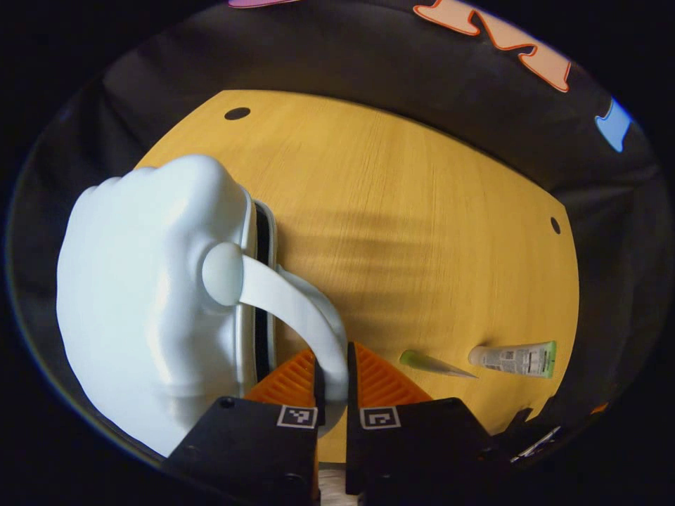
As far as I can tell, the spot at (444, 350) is 22.7 cm from the camera.
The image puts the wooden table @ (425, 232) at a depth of 28.0 cm.
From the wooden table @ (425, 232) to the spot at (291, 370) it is 24.9 cm.
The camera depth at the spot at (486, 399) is 20.2 cm.
